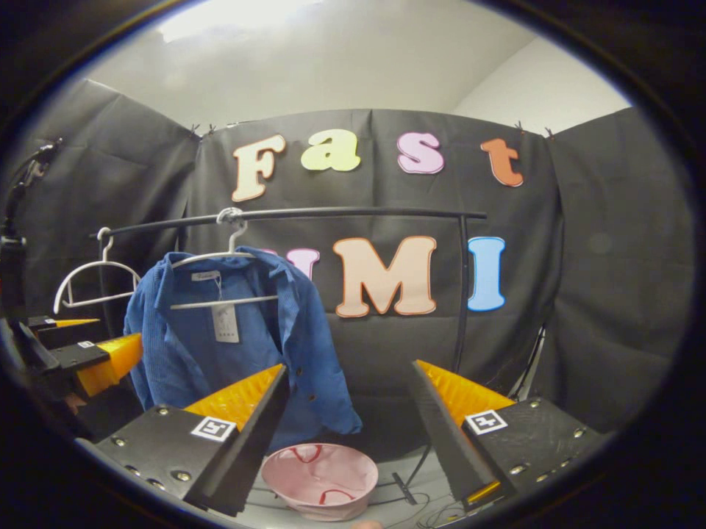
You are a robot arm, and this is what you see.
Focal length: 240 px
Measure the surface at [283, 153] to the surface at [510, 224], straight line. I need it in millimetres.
Roughly 1141 millimetres in a straight line.
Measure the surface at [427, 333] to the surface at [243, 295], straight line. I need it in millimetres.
Roughly 671 millimetres in a straight line.
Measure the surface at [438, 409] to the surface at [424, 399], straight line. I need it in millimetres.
Roughly 23 millimetres in a straight line.
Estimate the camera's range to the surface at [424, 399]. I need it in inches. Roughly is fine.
Depth: 4 inches.
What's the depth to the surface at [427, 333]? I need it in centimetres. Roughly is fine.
Approximately 83 centimetres.
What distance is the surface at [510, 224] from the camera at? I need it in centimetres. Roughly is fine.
Maybe 81 centimetres.
